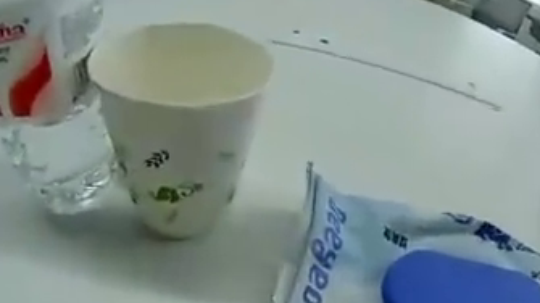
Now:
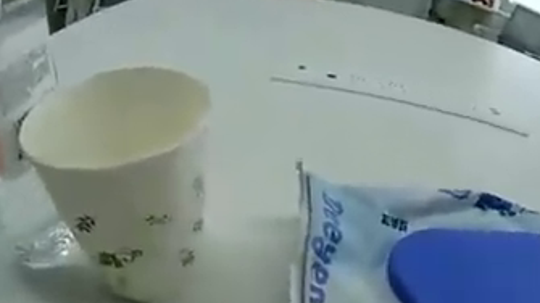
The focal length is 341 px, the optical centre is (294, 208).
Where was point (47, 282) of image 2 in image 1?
[77, 228]
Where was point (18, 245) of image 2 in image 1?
[48, 192]
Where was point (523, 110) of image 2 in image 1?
[497, 86]
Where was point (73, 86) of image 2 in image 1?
[127, 34]
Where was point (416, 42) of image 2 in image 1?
[398, 14]
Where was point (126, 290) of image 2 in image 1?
[171, 226]
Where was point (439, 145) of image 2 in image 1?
[424, 111]
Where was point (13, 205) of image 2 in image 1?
[53, 150]
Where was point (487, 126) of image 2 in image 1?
[465, 98]
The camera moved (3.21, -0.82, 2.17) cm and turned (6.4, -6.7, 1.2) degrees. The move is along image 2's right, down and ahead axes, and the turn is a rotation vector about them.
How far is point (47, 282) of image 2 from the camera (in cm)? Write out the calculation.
In image 1: (77, 228)
Lens distortion: too large to triangulate
Estimated depth ~ 13.4 cm
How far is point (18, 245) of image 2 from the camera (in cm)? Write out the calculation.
In image 1: (48, 192)
Lens distortion: too large to triangulate
Estimated depth ~ 12.6 cm
